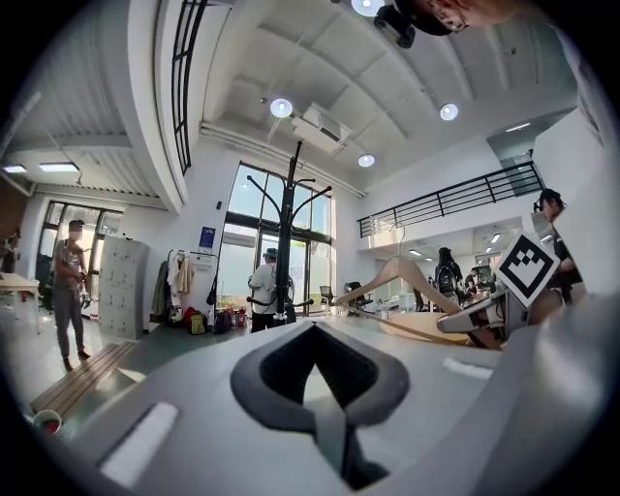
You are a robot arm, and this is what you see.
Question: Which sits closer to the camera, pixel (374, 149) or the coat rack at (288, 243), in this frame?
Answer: the coat rack at (288, 243)

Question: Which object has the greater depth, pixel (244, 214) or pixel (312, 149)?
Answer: pixel (312, 149)

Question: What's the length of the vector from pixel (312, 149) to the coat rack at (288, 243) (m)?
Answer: 5.10 m

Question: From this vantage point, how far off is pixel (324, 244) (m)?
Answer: 4.92 m

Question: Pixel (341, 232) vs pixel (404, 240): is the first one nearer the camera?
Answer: no

